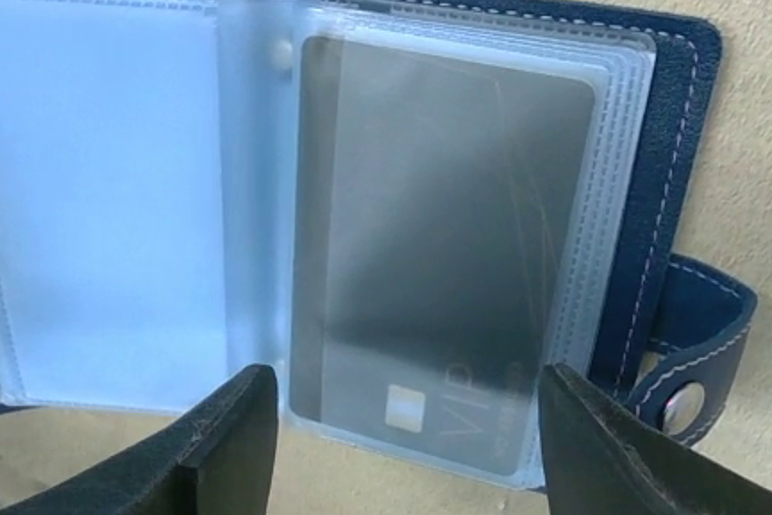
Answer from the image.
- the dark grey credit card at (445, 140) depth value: 14.2 centimeters
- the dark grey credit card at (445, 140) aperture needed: 5.3 centimeters
